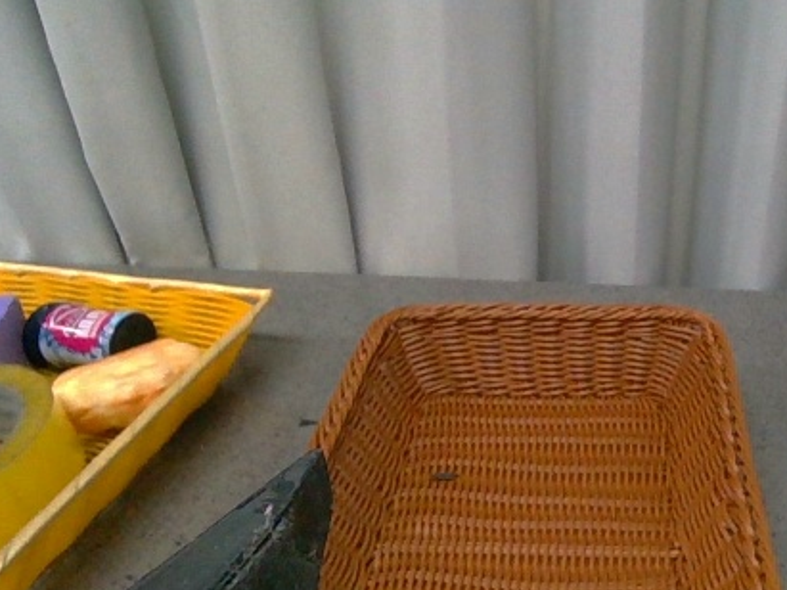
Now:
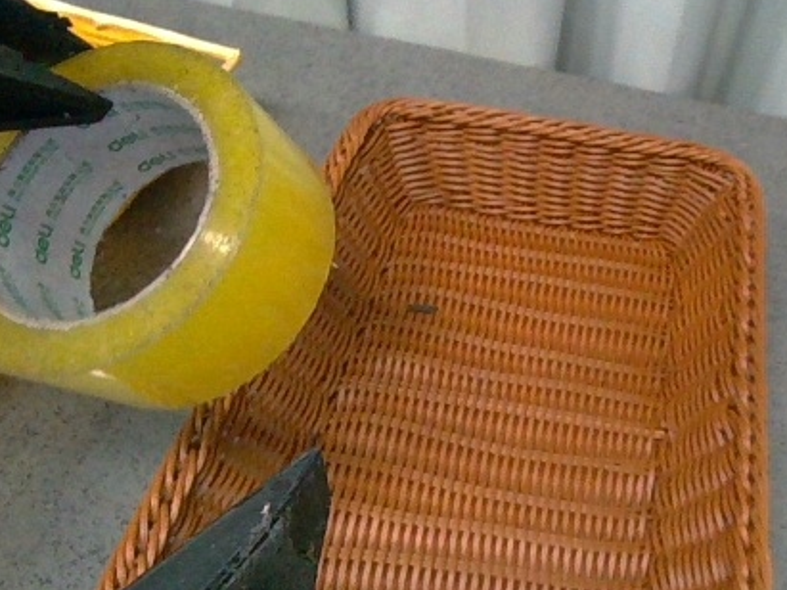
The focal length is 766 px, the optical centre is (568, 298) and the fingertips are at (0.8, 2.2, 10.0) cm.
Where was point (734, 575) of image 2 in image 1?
out of view
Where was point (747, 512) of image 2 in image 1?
[760, 586]
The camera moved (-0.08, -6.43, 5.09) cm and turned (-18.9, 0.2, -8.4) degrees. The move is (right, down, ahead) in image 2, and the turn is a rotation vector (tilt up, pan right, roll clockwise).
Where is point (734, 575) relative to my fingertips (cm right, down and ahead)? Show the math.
Same point in image 1: out of view, so can't triangulate
Estimated depth ≈ 29.8 cm
Right of the camera = (x − centre x) × depth / focal length = (734 − 568) × 29.8 / 766 = 6.5 cm
Down from the camera = (y − centre y) × depth / focal length = (575 − 298) × 29.8 / 766 = 10.8 cm
From the fingertips = (right, down, depth) − fingertips = (6.5, 10.8, 29.8) − (0.8, 2.2, 10.0) = (5.7, 8.6, 19.8) cm
Between the fingers? no
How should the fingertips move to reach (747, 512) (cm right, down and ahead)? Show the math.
Same point in image 1: (760, 586)
Lens distortion: small
With the camera's turn undone = (760, 586) rotated by (18.9, -0.2, 8.4) degrees = (721, 344)
Parallax in y = 344 − 512 = -168 px
Pixels from centre = 344 − 298 = 46 px
Depth = (focal length × move down − pixels from centre × move ahead) / parallax = (766 × (-6.43) − 46 × 5.09) / (-168) = (-4925.38 − 234.14) / (-168) = -5159.52 / (-168) = 30.7 cm
Right of the camera = (x − centre x) × depth / focal length = (747 − 568) × 30.7 / 766 = 7.2 cm
Down from the camera = (y − centre y) × depth / focal length = (512 − 298) × 30.7 / 766 = 8.6 cm
From the fingertips = (right, down, depth) − fingertips = (7.2, 8.6, 30.7) − (0.8, 2.2, 10.0) = (6.4, 6.4, 20.7) cm
Between the fingers? no
